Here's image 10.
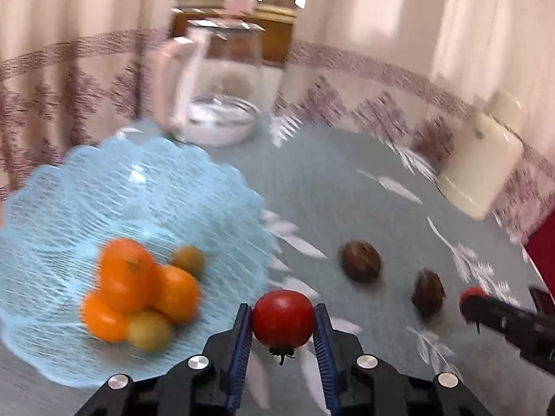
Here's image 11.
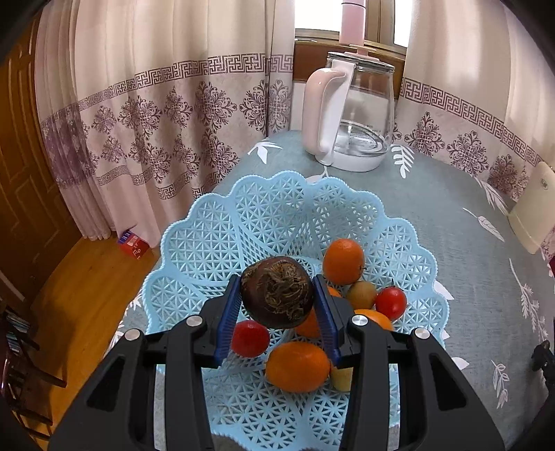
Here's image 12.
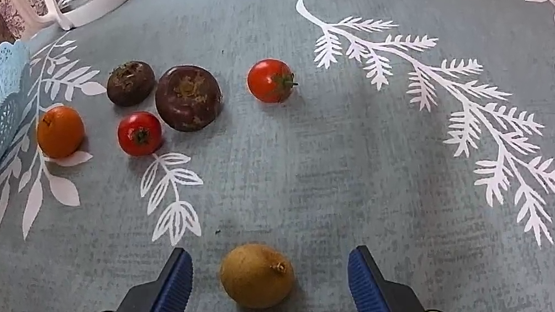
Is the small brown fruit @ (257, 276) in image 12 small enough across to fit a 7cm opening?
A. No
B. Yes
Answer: B
